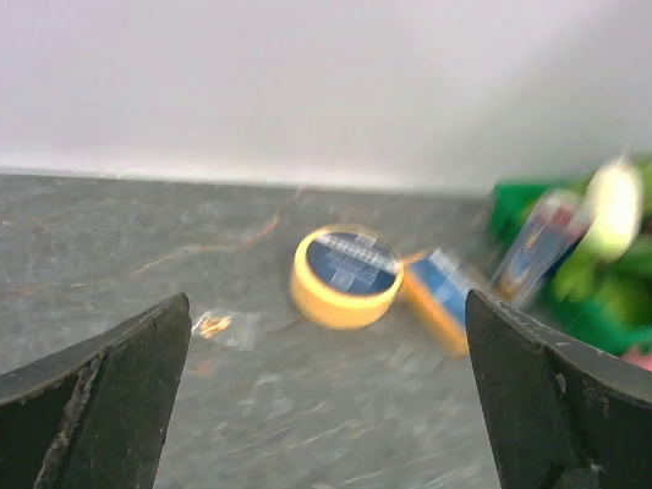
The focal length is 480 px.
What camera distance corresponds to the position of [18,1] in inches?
17.95

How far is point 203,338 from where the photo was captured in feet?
1.419

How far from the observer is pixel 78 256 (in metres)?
0.476

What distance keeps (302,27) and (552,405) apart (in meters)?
0.497

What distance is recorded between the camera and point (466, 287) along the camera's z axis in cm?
49.2

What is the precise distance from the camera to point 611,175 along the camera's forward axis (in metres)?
0.551

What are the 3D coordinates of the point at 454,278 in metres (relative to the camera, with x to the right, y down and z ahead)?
(0.134, 0.035, 0.499)

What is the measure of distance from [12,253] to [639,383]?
0.524 m

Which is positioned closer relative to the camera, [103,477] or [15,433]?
[15,433]

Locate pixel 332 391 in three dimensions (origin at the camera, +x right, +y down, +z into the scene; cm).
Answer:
(0.5, 12.8, 41.7)

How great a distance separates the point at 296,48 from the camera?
52.3 cm

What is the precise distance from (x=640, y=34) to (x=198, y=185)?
1.851 feet

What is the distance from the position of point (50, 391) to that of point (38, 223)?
493 mm

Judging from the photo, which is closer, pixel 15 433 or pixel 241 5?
pixel 15 433

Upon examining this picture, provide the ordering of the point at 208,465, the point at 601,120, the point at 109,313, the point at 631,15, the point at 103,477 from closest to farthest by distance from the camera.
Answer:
the point at 103,477 → the point at 208,465 → the point at 109,313 → the point at 631,15 → the point at 601,120

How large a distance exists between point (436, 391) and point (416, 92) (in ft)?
1.150

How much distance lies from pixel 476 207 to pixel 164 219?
410mm

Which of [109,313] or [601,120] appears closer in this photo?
[109,313]

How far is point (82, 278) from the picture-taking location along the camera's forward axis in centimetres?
45.8

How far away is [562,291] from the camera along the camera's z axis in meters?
0.463

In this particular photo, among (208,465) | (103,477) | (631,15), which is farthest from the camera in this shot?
(631,15)

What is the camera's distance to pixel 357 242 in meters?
0.503

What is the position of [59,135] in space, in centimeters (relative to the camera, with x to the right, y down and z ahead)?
(-30.9, -12.7, 55.6)
